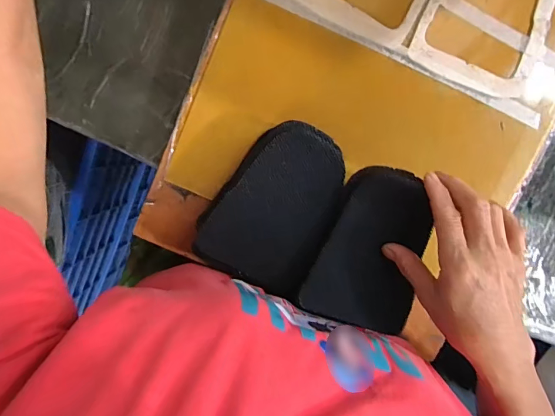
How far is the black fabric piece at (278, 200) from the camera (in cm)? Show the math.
Edge pixels: (314, 127), (234, 277)
Actual size ≈ 15.3 cm
Size in the image = √((314 - 234)² + (277 - 127)²) = 170 px
Focal length ≈ 400 px
Depth = focal length · actual size / size in the image = 400 · 15.3 / 170 = 36.0 cm
